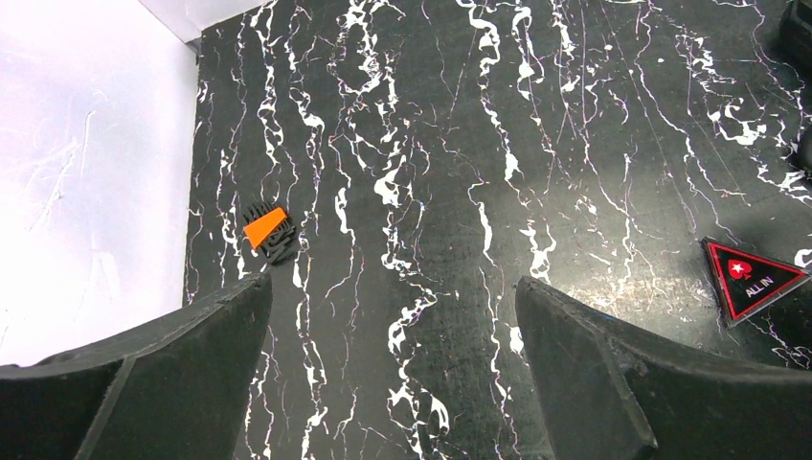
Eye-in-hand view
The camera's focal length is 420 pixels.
| TCP lateral offset to the dark triangular marker (mm; positive means right) | +264 |
| TCP to the dark triangular marker along tool axis (mm) | 86 |
